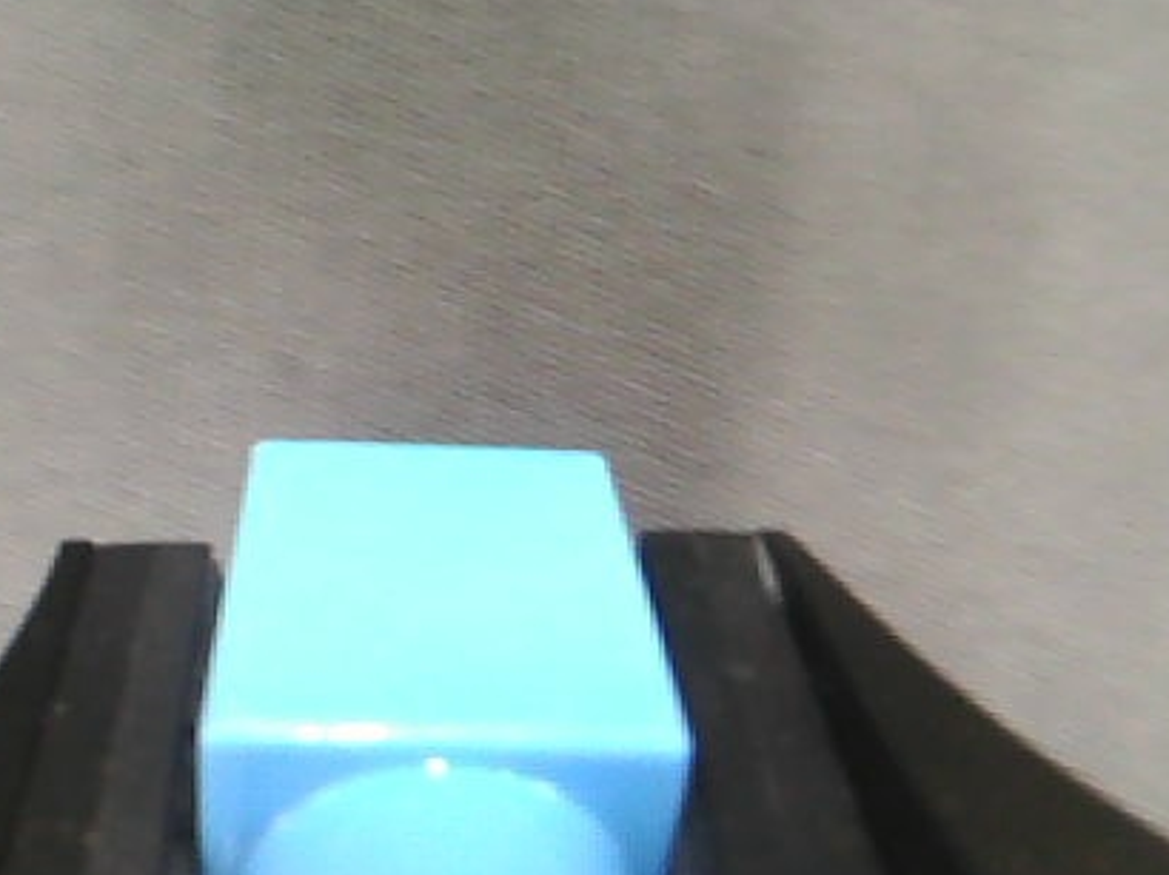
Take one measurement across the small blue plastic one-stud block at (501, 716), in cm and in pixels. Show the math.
Actual size ≈ 2.8 cm
Edge pixels: (203, 716), (682, 716)
Size in the image = 682 - 203 = 479 px
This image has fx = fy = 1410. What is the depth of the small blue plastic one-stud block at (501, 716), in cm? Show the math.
Distance from the camera = focal length · actual size / size in the image = 1410 · 2.8 / 479 = 8.2 cm
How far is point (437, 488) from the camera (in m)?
0.106
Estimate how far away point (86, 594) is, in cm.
10.1
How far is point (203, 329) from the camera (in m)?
0.206
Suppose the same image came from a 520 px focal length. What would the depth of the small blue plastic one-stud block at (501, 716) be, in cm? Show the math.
Distance from the camera = focal length · actual size / size in the image = 520 · 2.8 / 479 = 3.0 cm
